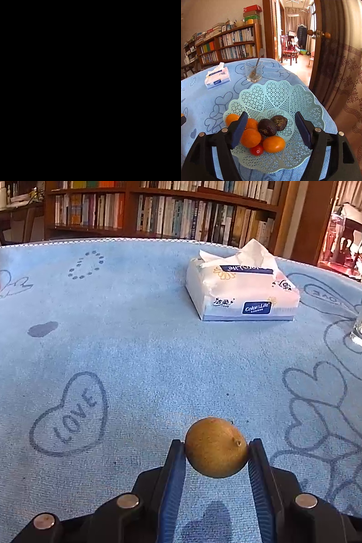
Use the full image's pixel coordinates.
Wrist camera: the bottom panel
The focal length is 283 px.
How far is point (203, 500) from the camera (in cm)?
16.3
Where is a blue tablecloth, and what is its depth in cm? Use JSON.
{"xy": [81, 347], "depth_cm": 24.4}
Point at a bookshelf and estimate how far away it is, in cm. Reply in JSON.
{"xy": [173, 196], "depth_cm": 120.0}
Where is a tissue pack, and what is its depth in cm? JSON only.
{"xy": [243, 292], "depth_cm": 30.7}
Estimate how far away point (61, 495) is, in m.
0.144
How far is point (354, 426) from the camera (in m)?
0.229
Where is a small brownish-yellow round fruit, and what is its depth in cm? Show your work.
Location: (216, 447)
Endpoints: (185, 447), (247, 447)
Apparent size = 247 − 185 = 62 px
Real size ≈ 2.6 cm
Depth = focal length × real size ÷ apparent size = 283 × 2.6 ÷ 62 = 11.9 cm
